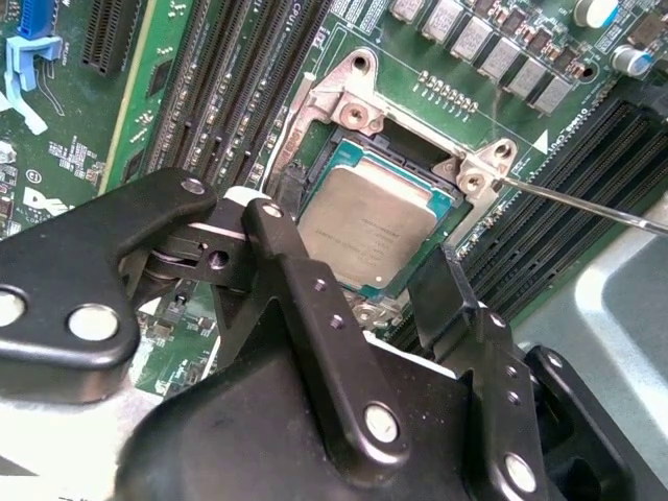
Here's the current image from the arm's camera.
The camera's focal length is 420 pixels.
In the real scene, the surface at x=143, y=91 and the surface at x=386, y=399 are separated by 95 mm, point to point.
The z-distance from the camera to the surface at x=254, y=146 is 136 mm.
Between the surface at x=143, y=91 and the surface at x=362, y=119, the one more in the foreground is the surface at x=143, y=91.
In this image, the depth of the surface at x=405, y=214 is roughly 144 mm.
Checking the surface at x=641, y=349 against the surface at x=386, y=399, the one with less depth is the surface at x=386, y=399.
The estimated distance from the surface at x=254, y=146 to the surface at x=641, y=349 is 148 mm.
The camera sees the surface at x=70, y=279 at a depth of 61 mm.
The distance separating the surface at x=70, y=279 and the surface at x=405, y=214 is roughly 106 mm.
